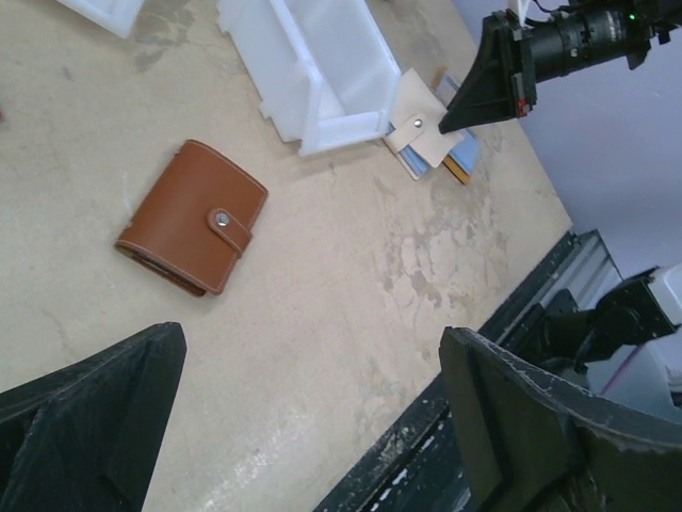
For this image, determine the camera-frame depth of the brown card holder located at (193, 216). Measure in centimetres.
33.1 centimetres

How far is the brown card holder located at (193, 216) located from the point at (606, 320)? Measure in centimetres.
44.1 centimetres

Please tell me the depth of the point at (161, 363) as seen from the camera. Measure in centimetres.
12.8 centimetres

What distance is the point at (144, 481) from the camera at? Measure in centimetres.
11.7 centimetres

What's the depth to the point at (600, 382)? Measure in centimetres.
64.3 centimetres

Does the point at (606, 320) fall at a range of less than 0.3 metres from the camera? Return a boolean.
false

